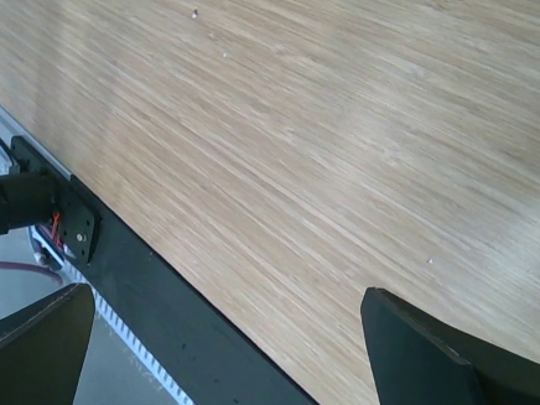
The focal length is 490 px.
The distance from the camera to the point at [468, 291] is 28 cm.
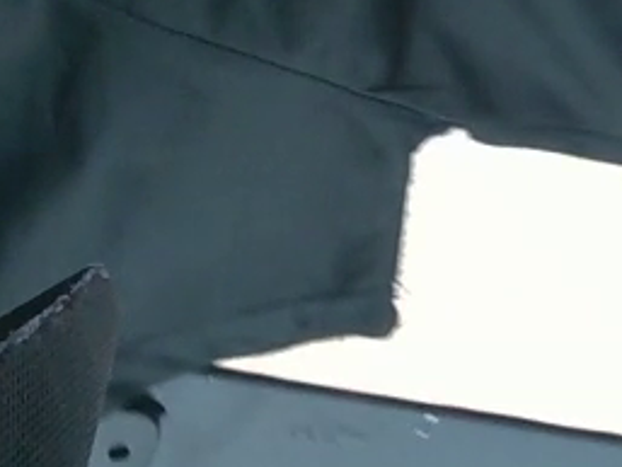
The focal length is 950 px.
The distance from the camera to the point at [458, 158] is 26 cm.
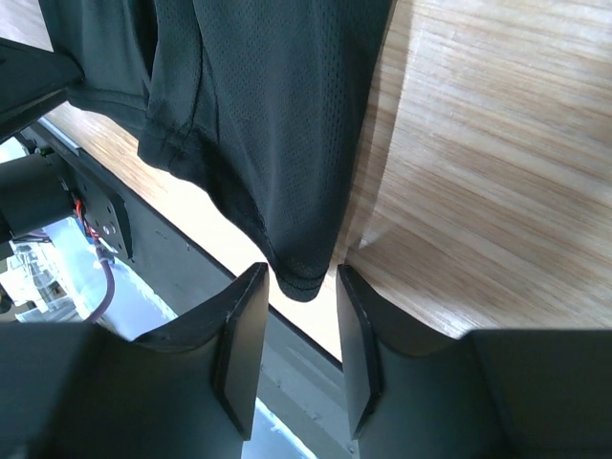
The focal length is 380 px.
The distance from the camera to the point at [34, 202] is 31 cm.
